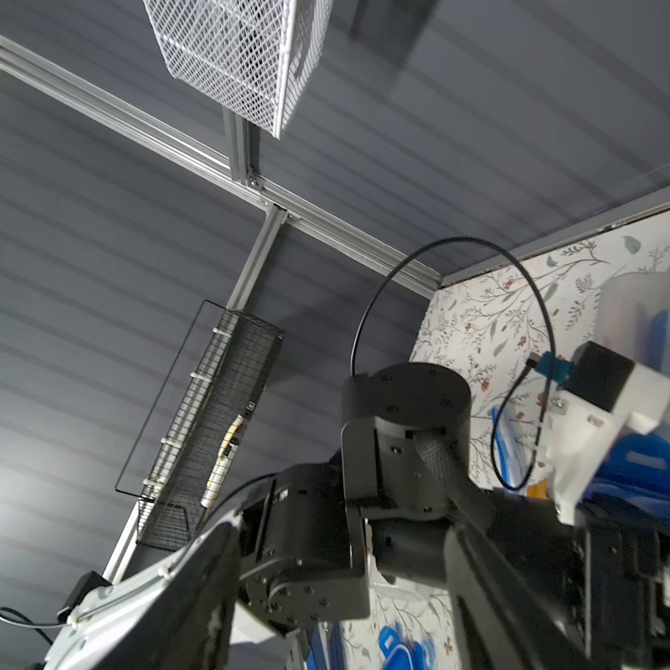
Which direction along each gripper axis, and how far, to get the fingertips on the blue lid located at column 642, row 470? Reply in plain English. In the gripper frame, the offset from the fingertips to the blue lid located at column 642, row 470 is 17.1 centimetres to the right, 8.0 centimetres down and 10.1 centimetres forward.
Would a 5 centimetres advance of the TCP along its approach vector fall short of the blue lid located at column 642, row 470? Yes
